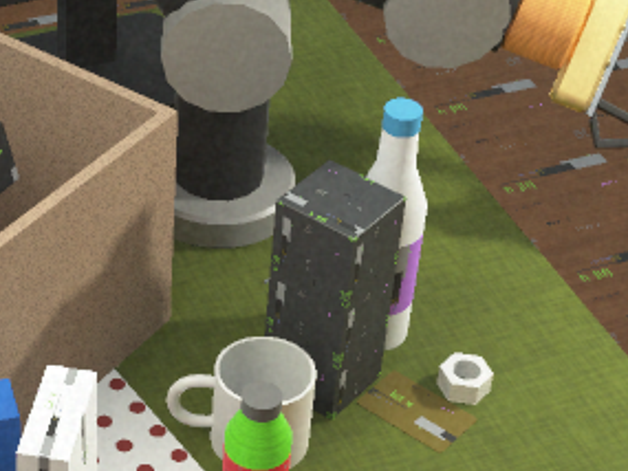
The bottle at (256, 463) and the point at (336, 119): which of them is farther from the lens?
A. the bottle at (256, 463) B. the point at (336, 119)
Answer: B
Give me the depth of the nut at (457, 377).
A. 9.5 feet B. 4.8 feet
Answer: B
From the camera, how far is the point at (186, 414)?
A. 2.1 feet B. 4.5 feet C. 21.8 feet D. 9.9 feet
Answer: B
Any idea how far the nut at (457, 377) is from the bottle at (256, 463)?
A. 1.6 feet B. 0.8 feet
Answer: B
